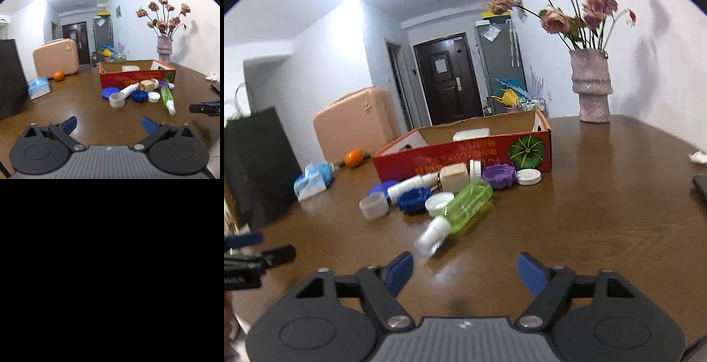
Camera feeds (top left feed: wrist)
Could you estimate how far the white tube at (129, 89) is from the camera (inches)? 12.6 inches
Tell me the distance between the camera and the beige cube at (146, 85). (in inches) 13.0 inches
Can you tell how far the point at (164, 55) is from the camera (inches)? 27.1 inches
is the red cardboard box at (137, 79) more distant from the lens than the grey cup at (116, 100) Yes
Determine whether the green spray bottle at (167, 96) is located at a distance greater than 20 inches from the camera. No
